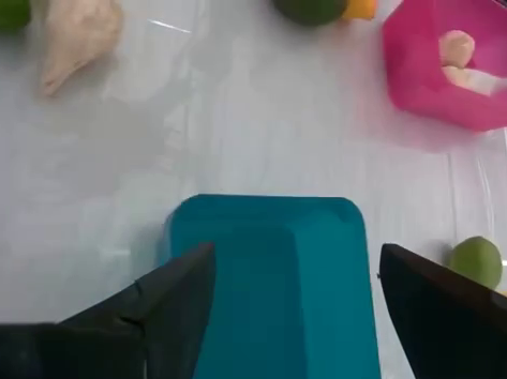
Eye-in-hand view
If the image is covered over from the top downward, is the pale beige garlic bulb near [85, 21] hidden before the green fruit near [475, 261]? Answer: yes
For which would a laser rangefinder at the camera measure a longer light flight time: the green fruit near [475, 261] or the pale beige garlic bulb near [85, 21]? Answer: the green fruit
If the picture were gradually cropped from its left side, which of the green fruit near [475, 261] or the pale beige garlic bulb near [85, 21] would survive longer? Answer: the green fruit
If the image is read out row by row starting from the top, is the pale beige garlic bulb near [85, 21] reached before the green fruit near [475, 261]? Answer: yes
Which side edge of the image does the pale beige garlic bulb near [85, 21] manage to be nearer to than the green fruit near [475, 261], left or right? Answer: left
